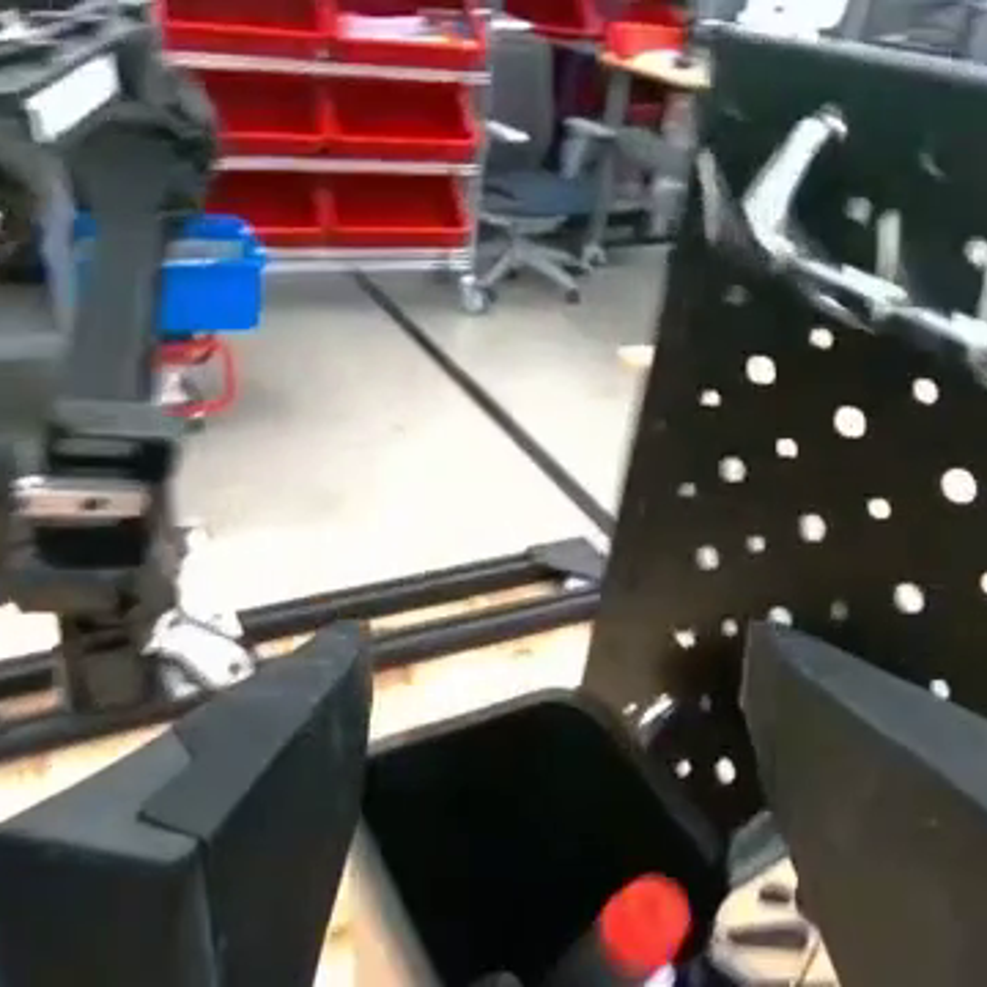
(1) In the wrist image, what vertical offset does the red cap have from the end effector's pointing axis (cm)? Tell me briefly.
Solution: Offset is 6.4 centimetres down.
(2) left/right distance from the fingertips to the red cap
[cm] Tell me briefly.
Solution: Close to 1.9 centimetres to the right.
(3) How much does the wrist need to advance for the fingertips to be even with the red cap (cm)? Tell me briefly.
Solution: 2.0 centimetres.
